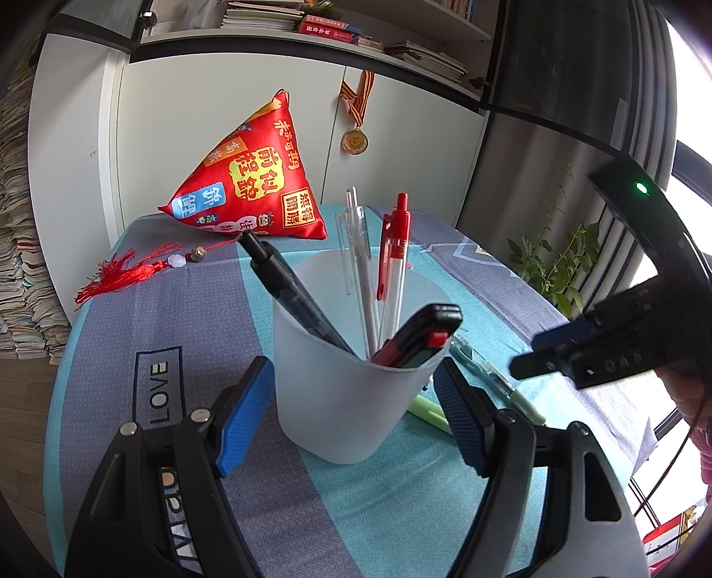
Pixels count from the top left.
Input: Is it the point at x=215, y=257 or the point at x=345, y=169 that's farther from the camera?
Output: I think the point at x=345, y=169.
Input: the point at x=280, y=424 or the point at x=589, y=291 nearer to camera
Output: That's the point at x=280, y=424.
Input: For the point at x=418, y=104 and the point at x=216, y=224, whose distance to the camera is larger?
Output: The point at x=418, y=104 is the farther one.
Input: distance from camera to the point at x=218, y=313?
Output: Maybe 209 millimetres.
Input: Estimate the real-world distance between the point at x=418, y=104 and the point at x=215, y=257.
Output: The distance is about 677 millimetres.
